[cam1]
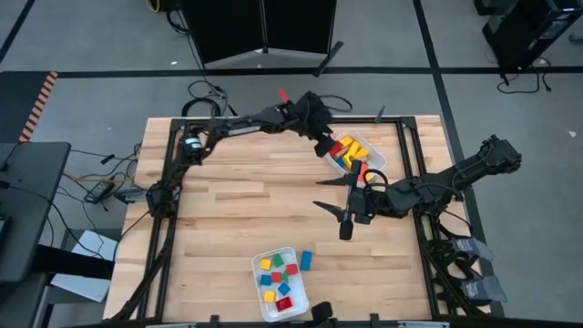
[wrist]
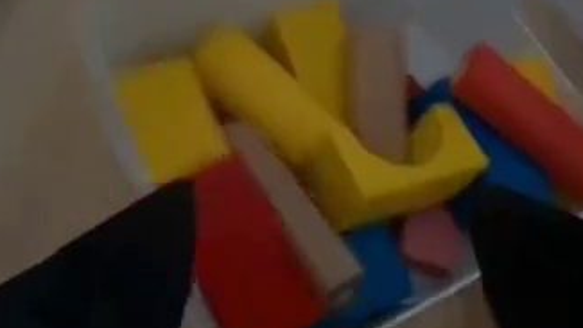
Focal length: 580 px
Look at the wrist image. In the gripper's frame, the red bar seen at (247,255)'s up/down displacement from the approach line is five centimetres down.
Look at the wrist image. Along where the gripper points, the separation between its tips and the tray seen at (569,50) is fifteen centimetres.
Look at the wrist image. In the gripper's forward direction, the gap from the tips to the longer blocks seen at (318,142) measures nine centimetres.
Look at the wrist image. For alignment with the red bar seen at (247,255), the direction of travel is left.
